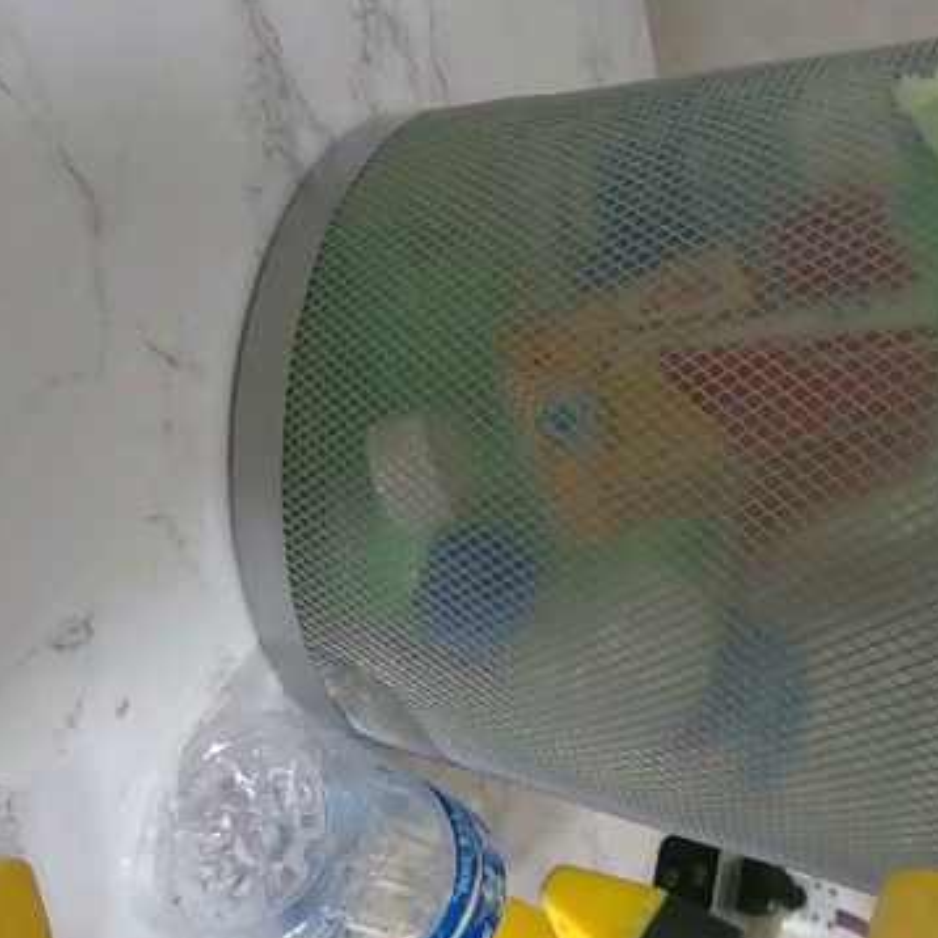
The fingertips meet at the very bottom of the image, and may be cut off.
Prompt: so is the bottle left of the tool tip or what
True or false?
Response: true

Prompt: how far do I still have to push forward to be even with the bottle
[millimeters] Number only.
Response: 162

